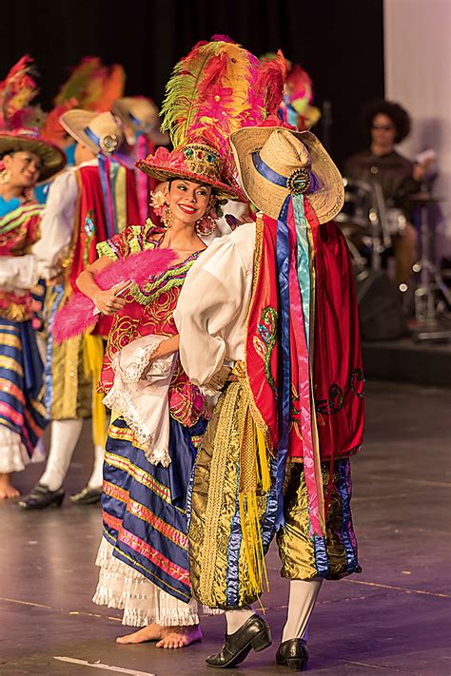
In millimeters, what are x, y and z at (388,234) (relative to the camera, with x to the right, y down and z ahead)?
(1182, -752, 22142)

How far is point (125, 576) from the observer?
8365mm

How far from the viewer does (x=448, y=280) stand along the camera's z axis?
939 inches

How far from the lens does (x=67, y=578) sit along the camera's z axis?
9959mm

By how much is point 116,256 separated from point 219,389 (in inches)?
41.1

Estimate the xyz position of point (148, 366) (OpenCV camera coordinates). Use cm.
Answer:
(-21, 8, 833)

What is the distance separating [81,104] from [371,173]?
7744mm

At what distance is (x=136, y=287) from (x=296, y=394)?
3.20ft

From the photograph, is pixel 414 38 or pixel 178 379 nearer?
pixel 178 379

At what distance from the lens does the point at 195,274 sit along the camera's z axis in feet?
24.4

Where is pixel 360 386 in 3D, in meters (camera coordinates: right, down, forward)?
(0.34, 0.12, 7.76)

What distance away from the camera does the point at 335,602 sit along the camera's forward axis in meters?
9.24

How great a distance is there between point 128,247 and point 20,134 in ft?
13.2

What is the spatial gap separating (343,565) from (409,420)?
931 cm

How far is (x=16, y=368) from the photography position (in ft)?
41.9

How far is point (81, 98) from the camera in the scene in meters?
15.0

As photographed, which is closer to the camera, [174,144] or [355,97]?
[174,144]

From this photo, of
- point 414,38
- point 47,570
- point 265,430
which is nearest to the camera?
point 265,430

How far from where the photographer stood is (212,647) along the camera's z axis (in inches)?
328

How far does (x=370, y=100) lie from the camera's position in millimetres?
25423

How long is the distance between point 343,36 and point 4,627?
17.2 m

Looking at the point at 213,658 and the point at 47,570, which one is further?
the point at 47,570

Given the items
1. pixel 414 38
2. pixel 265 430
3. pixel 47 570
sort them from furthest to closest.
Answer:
pixel 414 38 → pixel 47 570 → pixel 265 430
